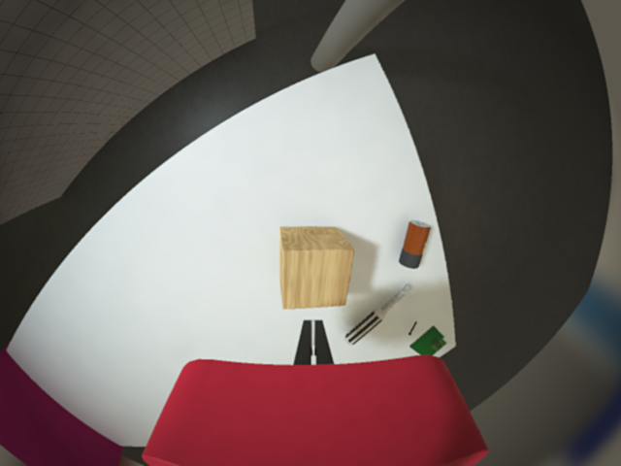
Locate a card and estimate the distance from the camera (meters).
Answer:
[429,342], 0.358 meters

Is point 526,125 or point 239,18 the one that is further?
point 526,125

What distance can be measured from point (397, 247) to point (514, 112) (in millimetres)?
1455

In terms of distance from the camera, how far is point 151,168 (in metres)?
0.774

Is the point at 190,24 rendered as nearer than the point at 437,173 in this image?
Yes

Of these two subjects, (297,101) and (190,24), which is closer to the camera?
(297,101)

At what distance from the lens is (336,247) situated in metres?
0.198

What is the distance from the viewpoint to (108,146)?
0.695 meters

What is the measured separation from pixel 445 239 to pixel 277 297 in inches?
44.55

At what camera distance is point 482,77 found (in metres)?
0.832

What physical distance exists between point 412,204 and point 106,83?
0.744 m

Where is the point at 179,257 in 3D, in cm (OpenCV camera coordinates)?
(-13.9, 2.6, 23.2)

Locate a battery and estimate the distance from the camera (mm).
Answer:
[414,244], 247 mm

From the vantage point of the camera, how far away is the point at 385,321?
1.033 ft

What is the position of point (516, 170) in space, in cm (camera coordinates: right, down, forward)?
(125.5, -38.1, 106.2)

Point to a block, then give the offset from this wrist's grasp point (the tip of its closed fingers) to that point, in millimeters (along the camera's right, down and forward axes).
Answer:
(313,267), offset (1, -33, 38)

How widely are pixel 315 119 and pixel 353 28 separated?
16.12 inches

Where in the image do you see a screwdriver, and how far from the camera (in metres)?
[374,318], 0.288 metres

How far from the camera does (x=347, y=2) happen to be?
33.0 cm

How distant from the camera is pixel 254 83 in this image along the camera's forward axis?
2.420ft

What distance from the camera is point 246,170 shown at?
21.3 cm
